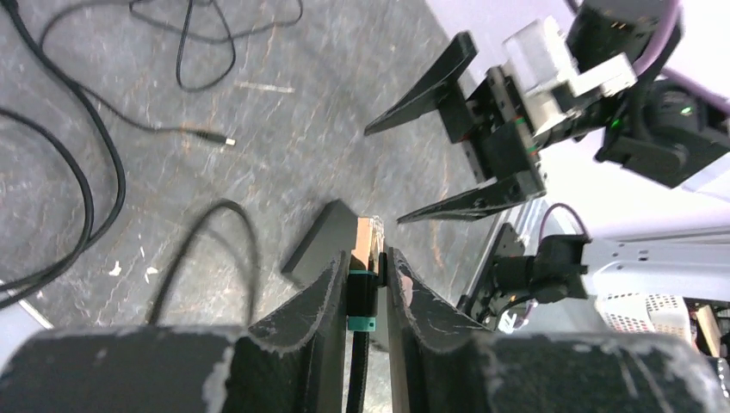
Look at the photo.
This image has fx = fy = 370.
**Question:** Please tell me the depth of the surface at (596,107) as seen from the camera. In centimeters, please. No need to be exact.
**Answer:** 31

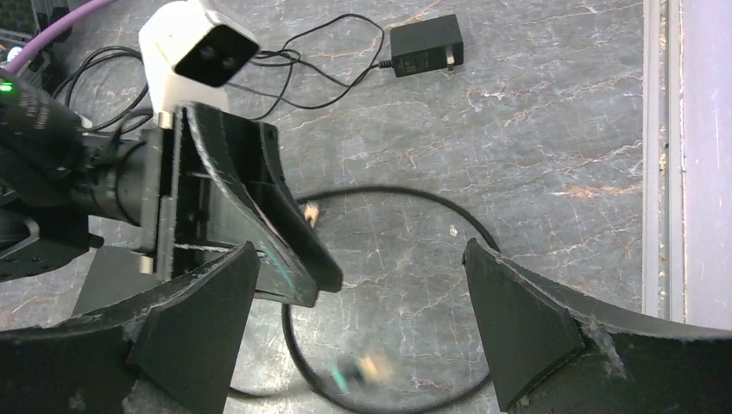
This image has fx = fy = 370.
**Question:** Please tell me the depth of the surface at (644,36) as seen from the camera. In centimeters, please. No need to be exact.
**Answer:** 36

